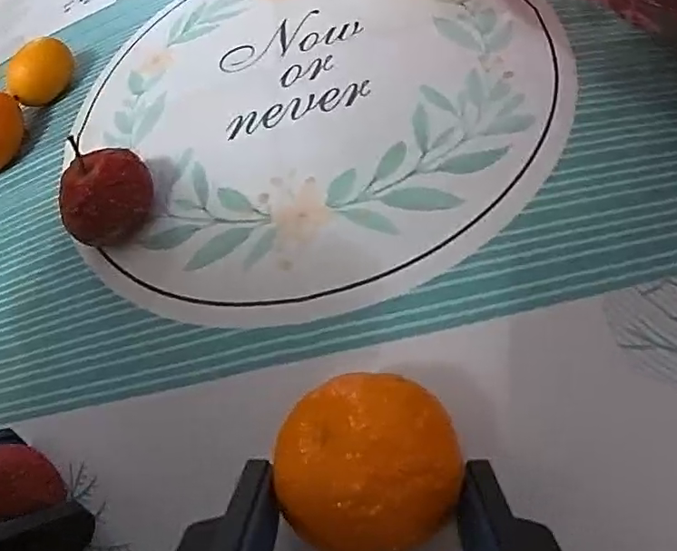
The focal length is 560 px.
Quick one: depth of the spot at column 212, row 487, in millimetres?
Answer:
138 millimeters
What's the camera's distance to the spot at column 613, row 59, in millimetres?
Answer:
172 millimeters
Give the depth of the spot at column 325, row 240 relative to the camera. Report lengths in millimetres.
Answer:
163 millimeters
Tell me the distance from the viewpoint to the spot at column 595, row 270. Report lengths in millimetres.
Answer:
139 millimeters
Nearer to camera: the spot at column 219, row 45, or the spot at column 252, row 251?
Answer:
the spot at column 252, row 251
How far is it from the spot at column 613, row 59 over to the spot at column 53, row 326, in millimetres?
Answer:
219 millimeters
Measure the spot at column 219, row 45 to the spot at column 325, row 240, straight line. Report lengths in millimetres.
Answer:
116 millimeters
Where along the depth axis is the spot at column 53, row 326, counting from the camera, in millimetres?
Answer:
176 millimeters
